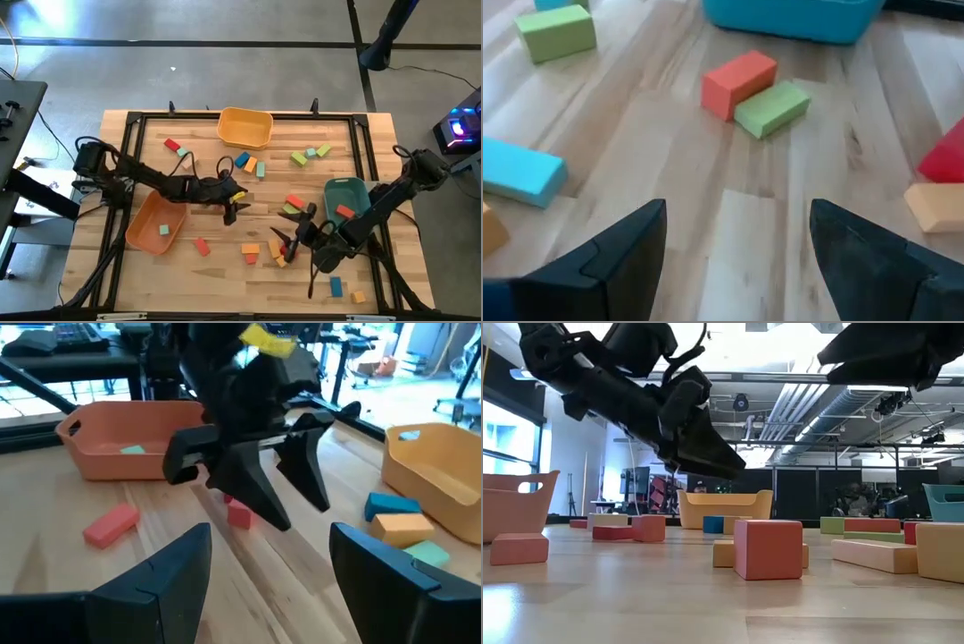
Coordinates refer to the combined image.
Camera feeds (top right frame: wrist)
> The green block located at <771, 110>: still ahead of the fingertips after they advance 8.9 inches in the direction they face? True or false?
False.
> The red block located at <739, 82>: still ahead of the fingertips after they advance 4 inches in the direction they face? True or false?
True.
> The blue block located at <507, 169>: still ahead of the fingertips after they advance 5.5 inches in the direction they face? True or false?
False.
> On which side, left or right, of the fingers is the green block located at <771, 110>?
I'm going with right.
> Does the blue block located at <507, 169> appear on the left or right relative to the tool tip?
Left, no doubt.
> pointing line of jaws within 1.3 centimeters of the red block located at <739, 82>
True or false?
False.
